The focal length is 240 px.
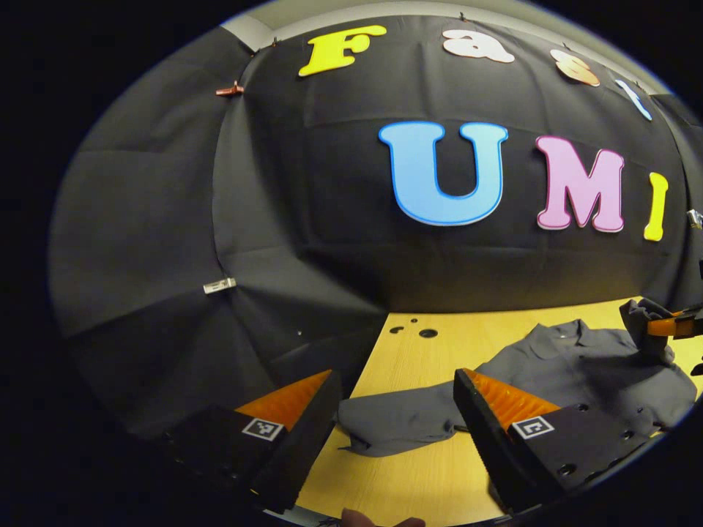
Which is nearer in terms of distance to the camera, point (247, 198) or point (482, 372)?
point (482, 372)

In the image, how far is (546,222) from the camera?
465 millimetres

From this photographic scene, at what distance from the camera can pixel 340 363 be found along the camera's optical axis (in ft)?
2.419

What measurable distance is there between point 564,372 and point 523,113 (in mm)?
765

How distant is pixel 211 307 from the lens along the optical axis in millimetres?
558

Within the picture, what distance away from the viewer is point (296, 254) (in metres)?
0.705

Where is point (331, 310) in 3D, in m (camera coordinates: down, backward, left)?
(0.170, -0.736, 0.068)

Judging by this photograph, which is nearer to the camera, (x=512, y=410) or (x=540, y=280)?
(x=512, y=410)

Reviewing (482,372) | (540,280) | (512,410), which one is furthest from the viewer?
(540,280)

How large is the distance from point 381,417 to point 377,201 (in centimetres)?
55.3

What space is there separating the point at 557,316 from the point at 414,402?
582 millimetres

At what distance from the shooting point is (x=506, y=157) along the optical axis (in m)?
0.447

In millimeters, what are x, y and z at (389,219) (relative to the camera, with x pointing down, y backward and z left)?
(-132, -599, -96)

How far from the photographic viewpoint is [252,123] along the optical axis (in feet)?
1.973

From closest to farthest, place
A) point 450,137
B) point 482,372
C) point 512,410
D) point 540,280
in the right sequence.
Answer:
point 512,410
point 482,372
point 450,137
point 540,280

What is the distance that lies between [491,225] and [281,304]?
652mm

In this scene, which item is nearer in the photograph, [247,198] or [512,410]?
[512,410]

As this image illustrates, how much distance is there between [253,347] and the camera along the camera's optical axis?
0.634m

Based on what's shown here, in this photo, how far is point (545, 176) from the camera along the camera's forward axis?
424 millimetres

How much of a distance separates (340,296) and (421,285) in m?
0.256

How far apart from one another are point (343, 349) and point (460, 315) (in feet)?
1.362

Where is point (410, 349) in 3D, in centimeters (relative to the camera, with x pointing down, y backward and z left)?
(25.3, -55.2, -14.4)

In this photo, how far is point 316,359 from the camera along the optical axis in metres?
0.715
